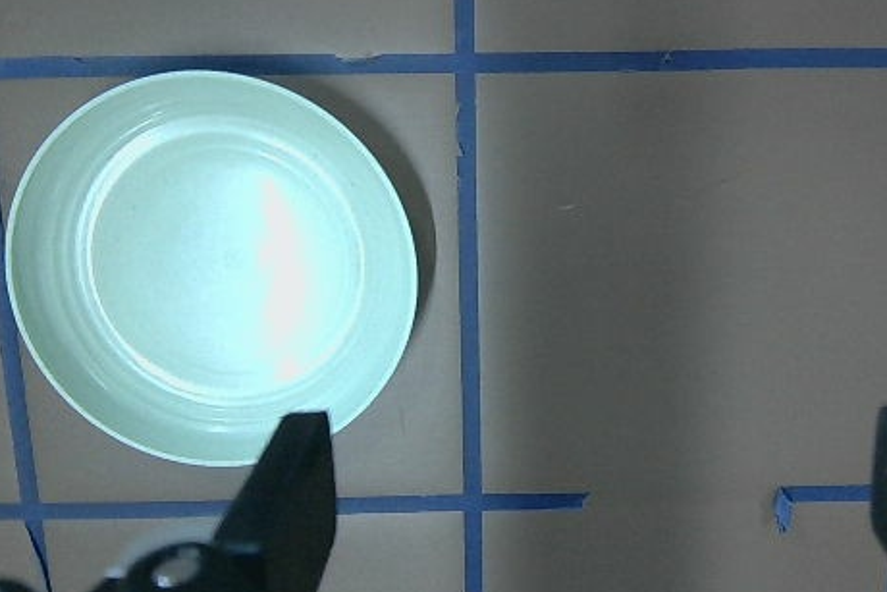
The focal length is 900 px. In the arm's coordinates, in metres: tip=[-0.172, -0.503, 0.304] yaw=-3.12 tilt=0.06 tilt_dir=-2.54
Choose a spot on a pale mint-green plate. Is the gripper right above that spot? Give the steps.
Pale mint-green plate: pixel (215, 269)
Going straight down, the gripper lands at: (544, 187)
Error right in the image ≈ -0.169 m
Error up in the image ≈ -0.037 m
Image right, in the arm's axes = (cos(yaw), sin(yaw)) = (cos(-3.12), sin(-3.12)) = (-1.000, -0.022)
Image up, in the arm's axes = (-sin(yaw), cos(yaw)) = (0.022, -1.000)
Move = error right × image right + error up × image up = -0.169 × (-1.000, -0.022) + (-0.037) × (0.022, -1.000) = (0.168, 0.041) m
Target = tip + move = (-0.172, -0.503) + (0.168, 0.041) = (-0.004, -0.462) m
Length of the move = √(0.168² + 0.041²) = 0.173 m
Lined up (within 0.02 m)? 0.173 ≥ 0.02, so no
